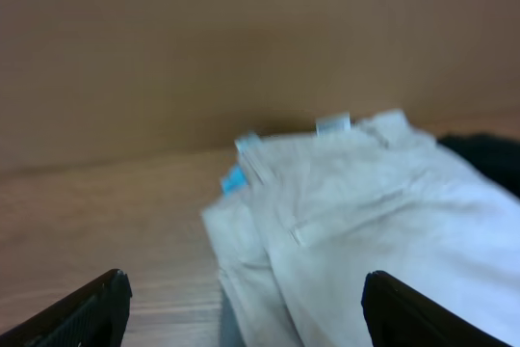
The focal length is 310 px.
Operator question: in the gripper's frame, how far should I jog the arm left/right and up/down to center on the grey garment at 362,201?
right 9.2 cm; down 5.4 cm
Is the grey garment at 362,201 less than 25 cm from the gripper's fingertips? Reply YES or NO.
YES
